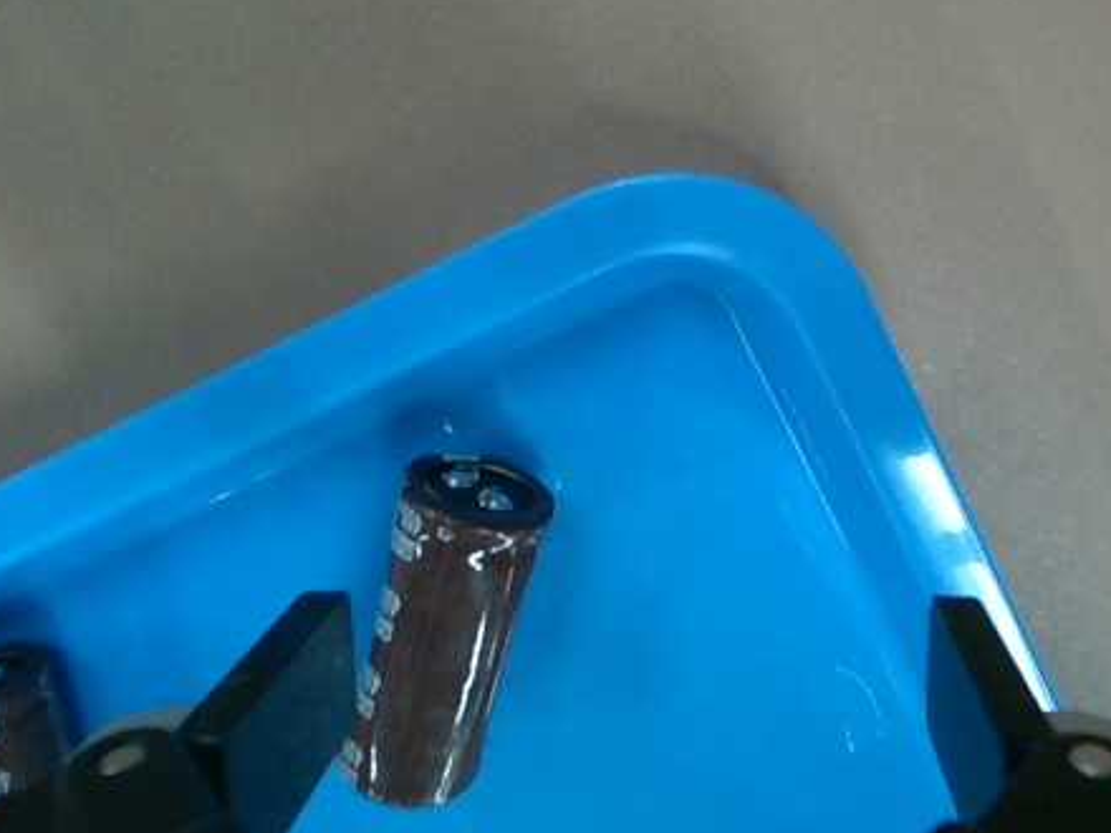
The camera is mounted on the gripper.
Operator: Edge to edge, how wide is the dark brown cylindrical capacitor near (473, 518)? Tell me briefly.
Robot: About 0.024 metres, judging by the image.
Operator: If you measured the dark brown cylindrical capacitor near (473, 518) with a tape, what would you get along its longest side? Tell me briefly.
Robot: around 0.065 metres
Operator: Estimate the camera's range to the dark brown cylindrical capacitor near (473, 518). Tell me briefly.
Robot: Roughly 0.173 metres from the viewpoint.
